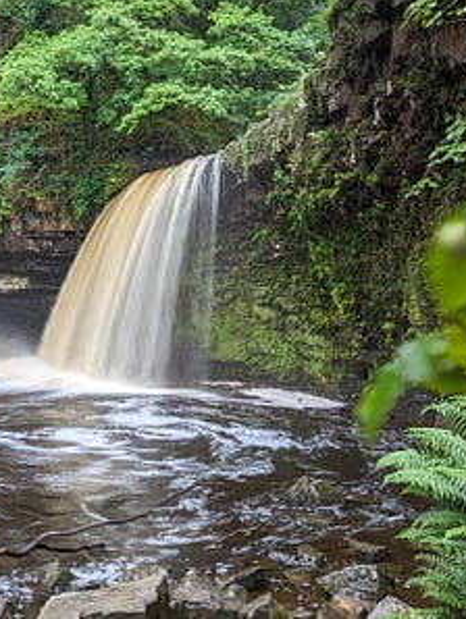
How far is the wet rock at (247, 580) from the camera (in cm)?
334.4
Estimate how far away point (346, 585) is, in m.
3.30
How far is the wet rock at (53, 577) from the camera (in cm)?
340.6
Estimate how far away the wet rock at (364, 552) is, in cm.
365.4
